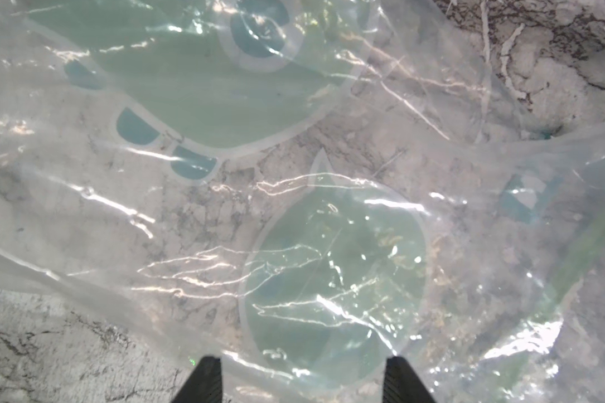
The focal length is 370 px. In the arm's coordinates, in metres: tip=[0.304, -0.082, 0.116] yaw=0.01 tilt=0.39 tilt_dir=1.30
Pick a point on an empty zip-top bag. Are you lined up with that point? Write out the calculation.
Empty zip-top bag: pixel (214, 82)
Where the gripper would land: (273, 243)
Offset right in the picture: about -0.028 m
Offset up in the picture: about 0.079 m
Picture right, in the arm's axes = (cos(yaw), sin(yaw)) = (cos(0.01), sin(0.01)) = (1.000, 0.010)
Picture up, in the arm's axes = (-sin(yaw), cos(yaw)) = (-0.010, 1.000)
Move = offset right * picture right + offset up * picture up = -0.028 * (1.000, 0.010) + 0.079 * (-0.010, 1.000) = (-0.029, 0.079) m
Target = tip + move = (0.304, -0.082) + (-0.029, 0.079) = (0.275, -0.003) m
Length of the move = sqrt((-0.029)^2 + 0.079^2) = 0.084 m
Lined up (within 0.02 m)? 0.084 >= 0.02, so no
